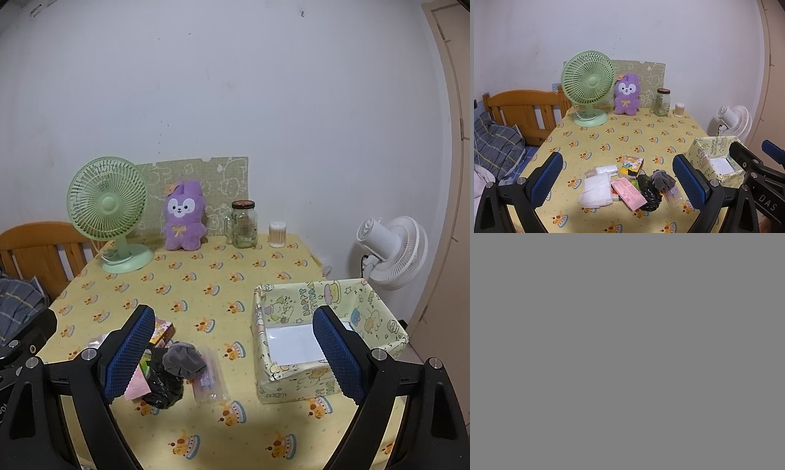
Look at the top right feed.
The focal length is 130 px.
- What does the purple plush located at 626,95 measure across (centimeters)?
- My estimate is 13.2 centimeters.
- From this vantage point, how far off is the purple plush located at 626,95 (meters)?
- 0.669 meters.
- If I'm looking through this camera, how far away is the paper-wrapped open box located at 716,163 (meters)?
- It's roughly 0.330 meters from the lens.
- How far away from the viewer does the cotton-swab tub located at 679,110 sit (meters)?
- I'd estimate 0.676 meters.
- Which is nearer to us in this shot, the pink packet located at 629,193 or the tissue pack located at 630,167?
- Looks like the pink packet.
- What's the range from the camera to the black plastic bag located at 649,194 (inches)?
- Estimated at 9.8 inches.
